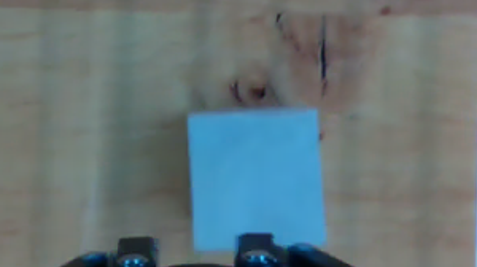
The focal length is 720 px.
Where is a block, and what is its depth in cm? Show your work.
Position in the image: (252, 147)
Opposite edges: (191, 183), (322, 175)
Size in the image = √((322 - 191)² + (183 - 175)²) = 131 px
Physical size ≈ 5.8 cm
Depth = focal length × physical size / size in the image = 720 × 5.8 / 131 = 31.9 cm
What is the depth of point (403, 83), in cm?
38.3
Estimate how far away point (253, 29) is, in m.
0.381
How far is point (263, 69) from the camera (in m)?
0.381
